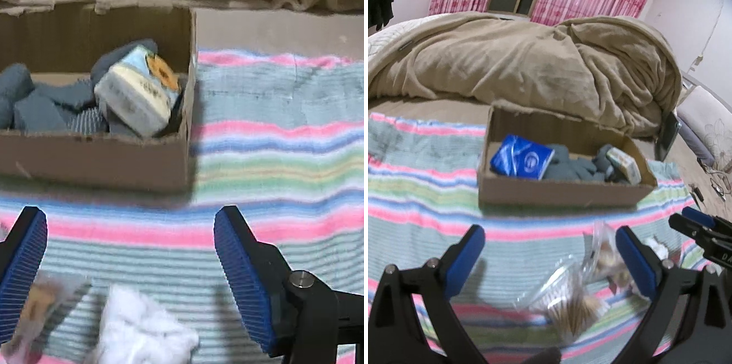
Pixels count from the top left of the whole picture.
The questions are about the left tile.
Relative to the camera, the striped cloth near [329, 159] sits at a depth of 233 millimetres.
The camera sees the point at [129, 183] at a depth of 213 millimetres.
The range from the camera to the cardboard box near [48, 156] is 188 millimetres.
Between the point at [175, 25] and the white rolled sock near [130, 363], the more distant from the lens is the point at [175, 25].
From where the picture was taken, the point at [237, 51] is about 290 millimetres away.
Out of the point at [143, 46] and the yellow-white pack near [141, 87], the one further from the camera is the point at [143, 46].
